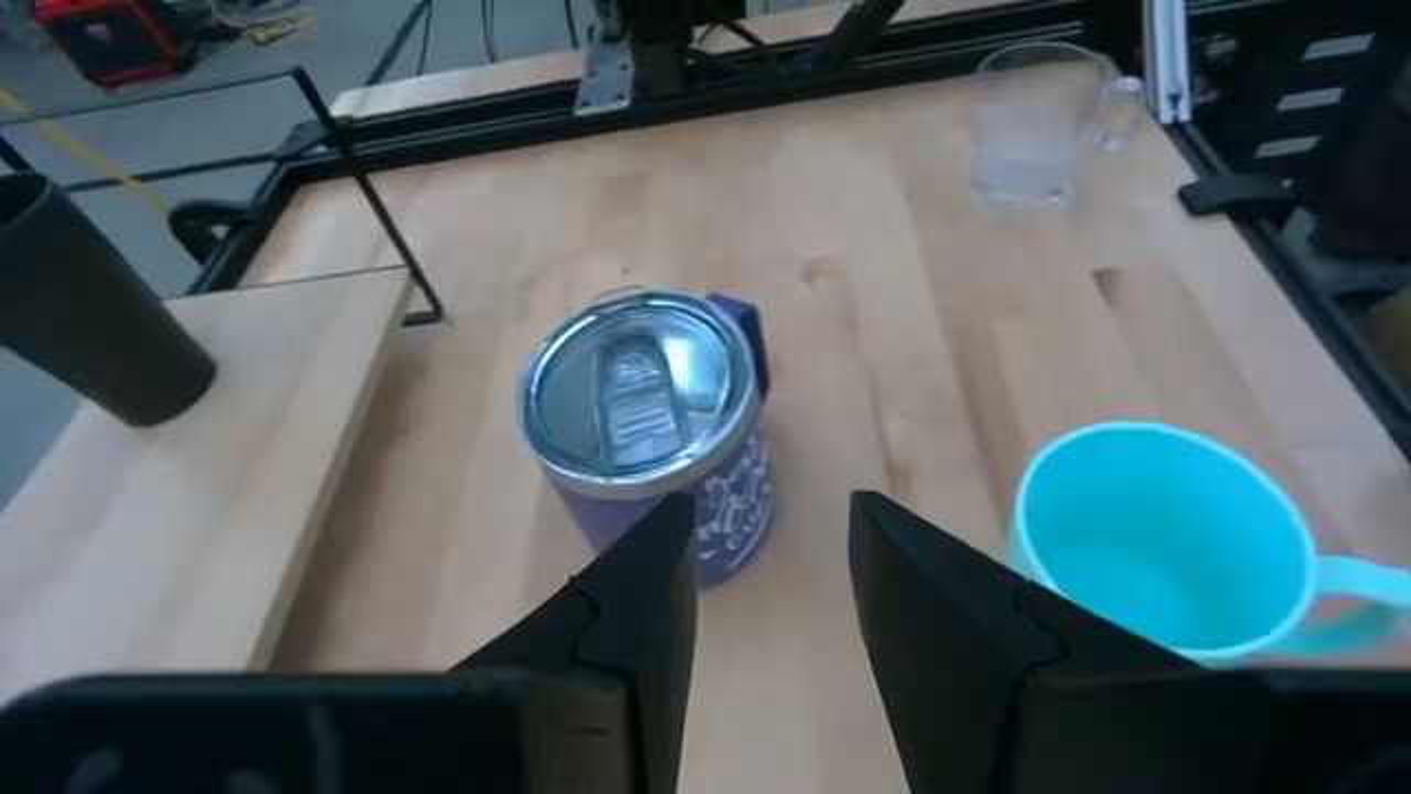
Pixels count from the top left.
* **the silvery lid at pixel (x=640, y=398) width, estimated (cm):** 9.8
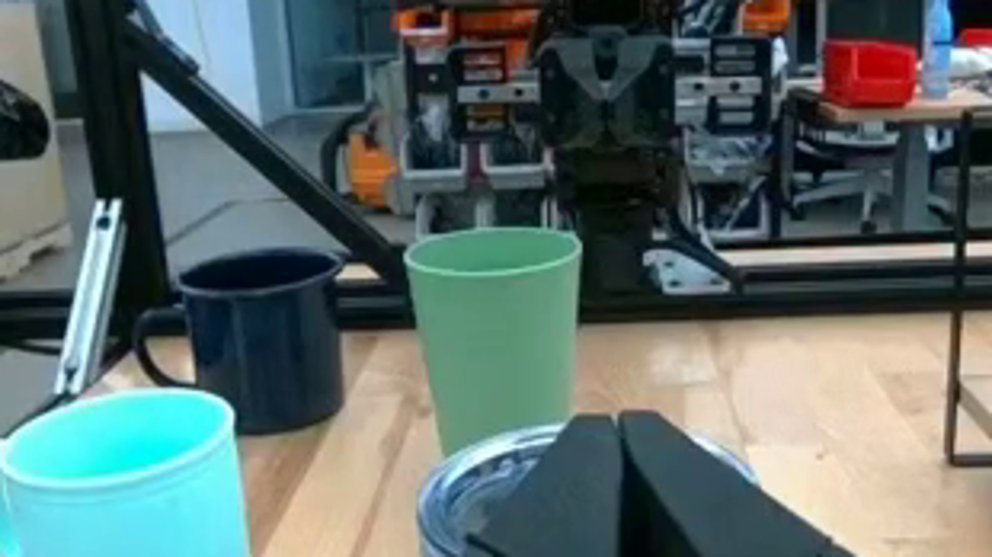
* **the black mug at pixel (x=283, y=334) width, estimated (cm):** 8.4
